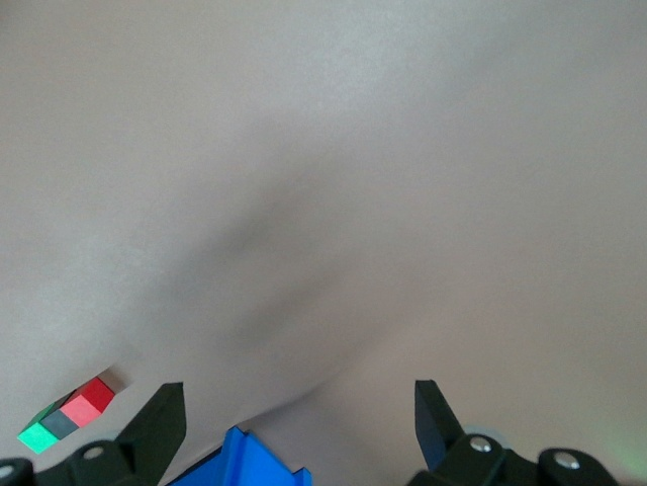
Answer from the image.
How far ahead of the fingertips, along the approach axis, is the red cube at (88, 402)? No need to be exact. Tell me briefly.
Roughly 281 millimetres.

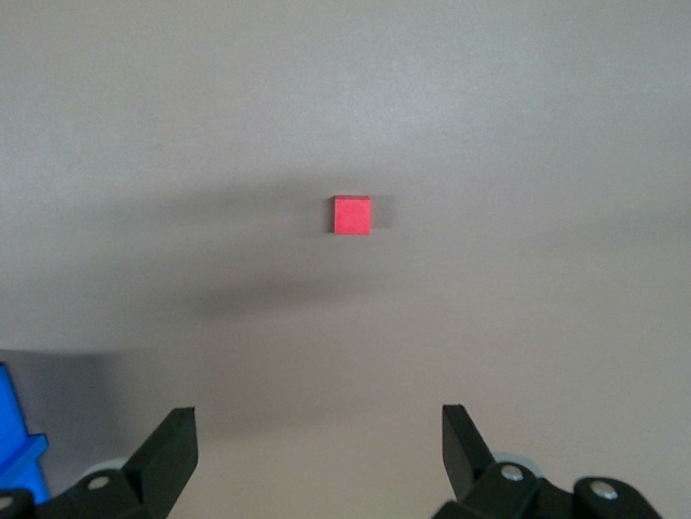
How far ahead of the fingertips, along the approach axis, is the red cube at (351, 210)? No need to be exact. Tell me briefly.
Roughly 260 millimetres.

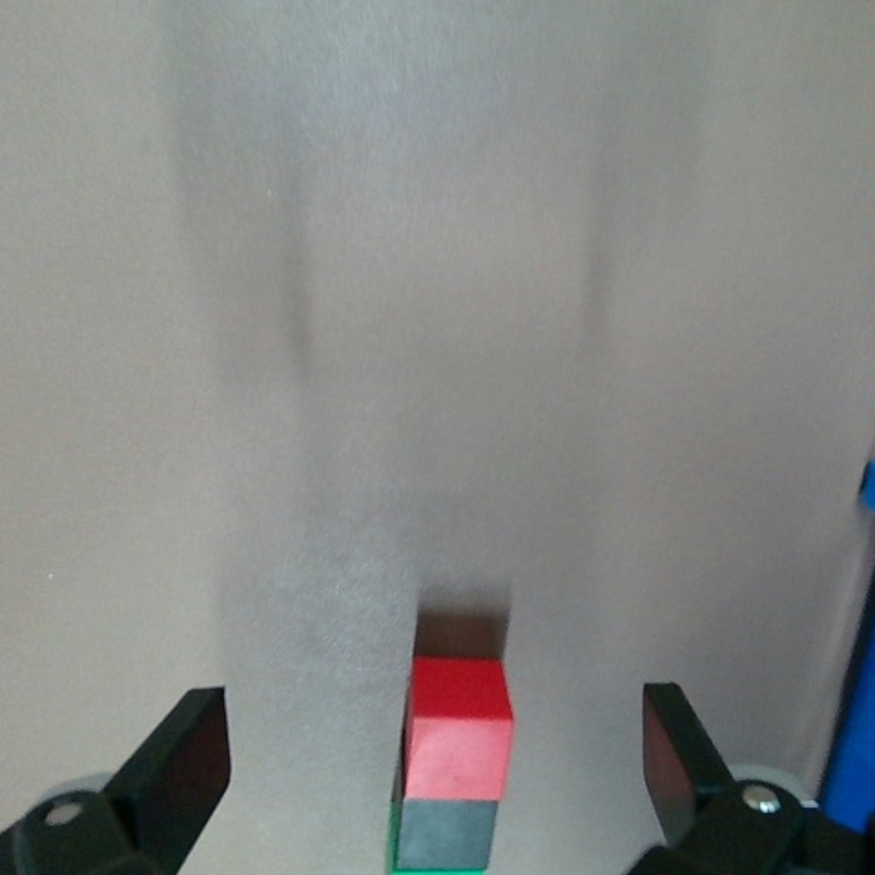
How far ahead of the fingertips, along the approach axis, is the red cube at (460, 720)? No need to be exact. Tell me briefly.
Roughly 69 millimetres.

